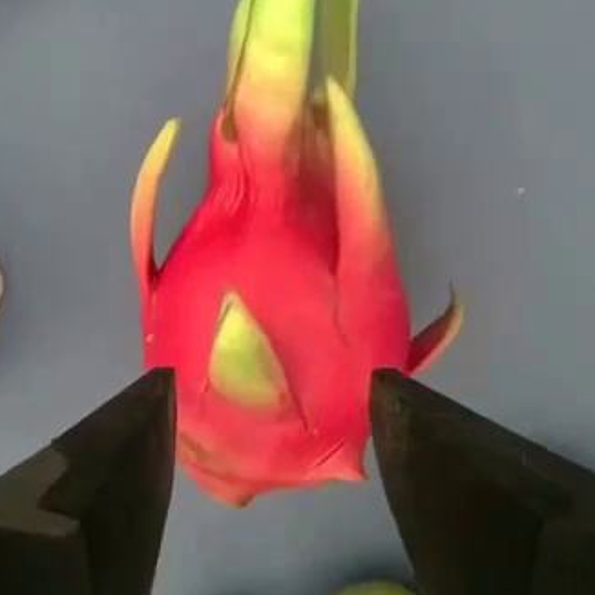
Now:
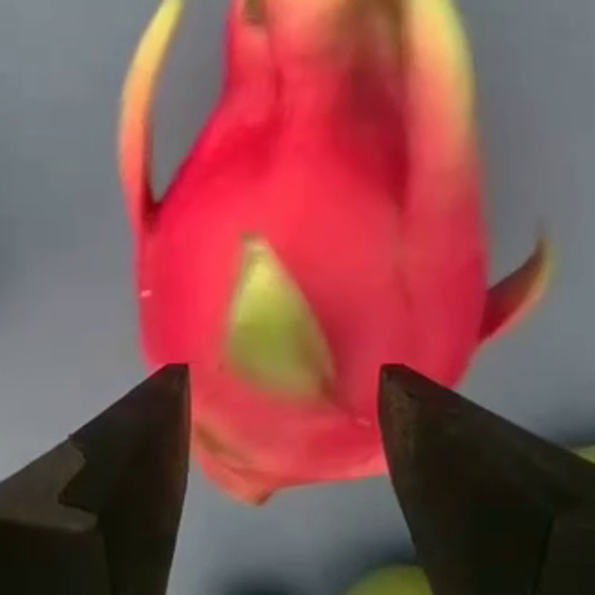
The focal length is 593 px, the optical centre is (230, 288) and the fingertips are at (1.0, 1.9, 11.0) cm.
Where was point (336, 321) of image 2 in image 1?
[292, 356]
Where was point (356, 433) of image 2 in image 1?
[312, 441]
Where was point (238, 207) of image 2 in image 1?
[218, 271]
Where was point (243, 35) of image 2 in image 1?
[221, 149]
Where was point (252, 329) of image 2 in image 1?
[230, 360]
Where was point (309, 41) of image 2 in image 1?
[268, 153]
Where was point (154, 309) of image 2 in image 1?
[154, 349]
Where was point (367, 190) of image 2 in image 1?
[312, 259]
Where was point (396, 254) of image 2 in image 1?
[334, 306]
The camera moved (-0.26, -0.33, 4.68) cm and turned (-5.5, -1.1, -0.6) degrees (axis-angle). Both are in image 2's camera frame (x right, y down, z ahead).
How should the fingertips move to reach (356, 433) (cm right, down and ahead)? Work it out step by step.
Match in image 1: (312, 441)
Lens distortion: small
Corrected for the turn = (312, 441) rotated by (5.5, 1.1, 0.6) degrees = (321, 383)
Shift in y = 383 - 433 = -50 px
Pixels from centre = 383 - 288 = 95 px
Depth = (focal length * move down - pixels from centre * move ahead) / shift = (593 * (-0.33) - 95 * 4.68) / (-50) = (-195.69 - 444.6) / (-50) = -640.29 / (-50) = 12.8 cm
Right of the camera = (x - centre x) * depth / focal length = (356 - 230) * 12.8 / 593 = 2.7 cm
Down from the camera = (y - centre y) * depth / focal length = (433 - 288) * 12.8 / 593 = 3.1 cm
From the fingertips = (right, down, depth) - fingertips = (2.7, 3.1, 12.8) - (1.0, 1.9, 11.0) = (1.7, 1.2, 1.8) cm
Between the fingers? maybe
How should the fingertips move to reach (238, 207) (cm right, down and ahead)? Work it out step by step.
Match in image 1: (218, 271)
Lens distortion: small
Corrected for the turn = (218, 271) rotated by (5.5, 1.1, 0.6) degrees = (230, 214)
Shift in x = 230 - 238 = -8 px, too small to triangulate
Estimated depth: about 11.8 cm
Right of the camera = (x - centre x) * depth / focal length = (238 - 230) * 11.8 / 593 = 0.2 cm
Down from the camera = (y - centre y) * depth / focal length = (207 - 288) * 11.8 / 593 = -1.6 cm
From the fingertips = (right, down, depth) - fingertips = (0.2, -1.6, 11.8) - (1.0, 1.9, 11.0) = (-0.8, -3.5, 0.8) cm
Between the fingers? no
